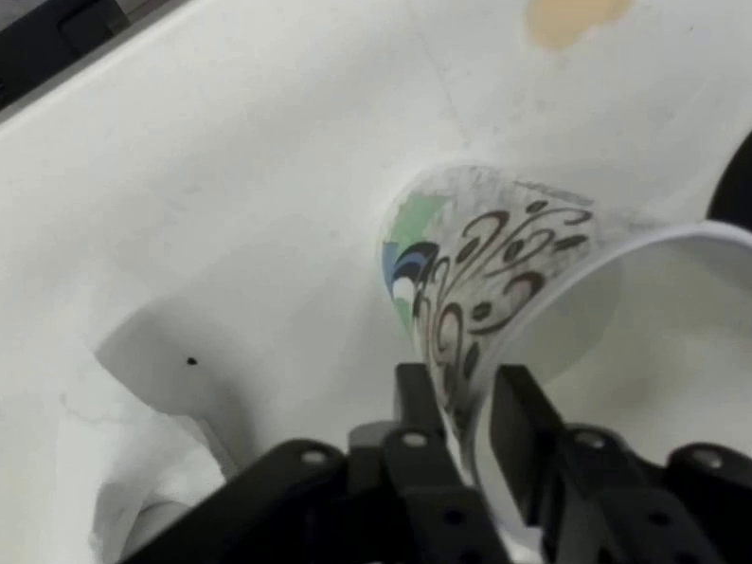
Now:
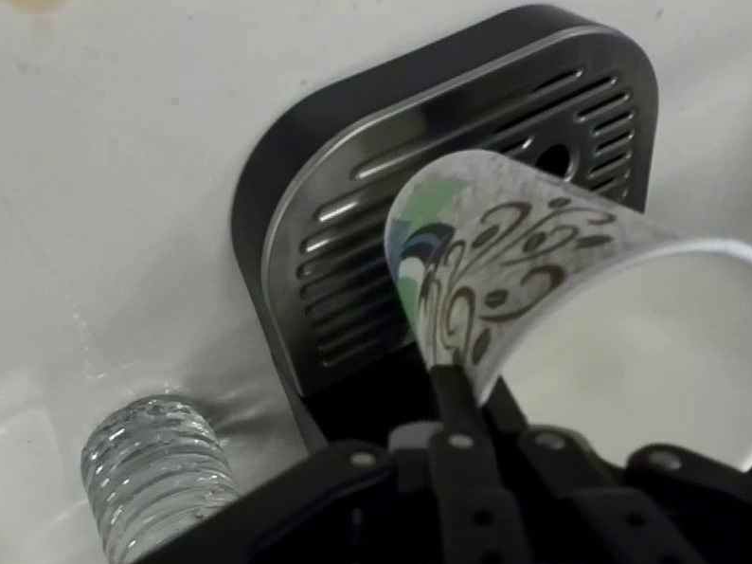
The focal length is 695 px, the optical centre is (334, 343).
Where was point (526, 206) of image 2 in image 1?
moved
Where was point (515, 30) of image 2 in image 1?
out of view
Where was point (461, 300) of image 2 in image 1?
moved
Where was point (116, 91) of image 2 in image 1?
[616, 115]
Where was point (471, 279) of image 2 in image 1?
moved
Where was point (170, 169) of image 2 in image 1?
[655, 186]
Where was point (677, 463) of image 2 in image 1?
on the gripper
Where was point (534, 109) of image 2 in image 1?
out of view
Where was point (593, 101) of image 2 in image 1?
out of view
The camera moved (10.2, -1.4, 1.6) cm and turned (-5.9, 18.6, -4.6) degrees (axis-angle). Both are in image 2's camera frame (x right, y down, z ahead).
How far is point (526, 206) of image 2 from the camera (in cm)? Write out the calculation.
In image 1: it moved, so can't triangulate
Estimated depth ≈ 18.0 cm
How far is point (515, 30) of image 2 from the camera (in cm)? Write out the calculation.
In image 1: out of view, so can't triangulate
Estimated depth ≈ 27.9 cm
